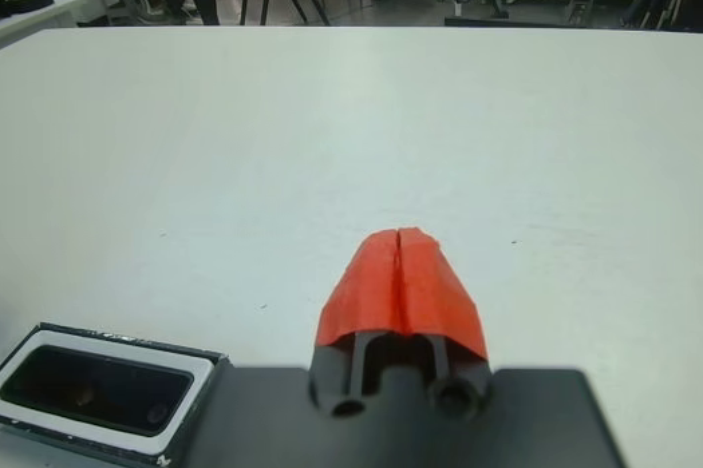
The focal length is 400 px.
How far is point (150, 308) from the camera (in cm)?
22.4
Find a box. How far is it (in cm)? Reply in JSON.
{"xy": [103, 348], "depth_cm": 18.3}
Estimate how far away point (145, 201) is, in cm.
29.8
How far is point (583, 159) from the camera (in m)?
0.296
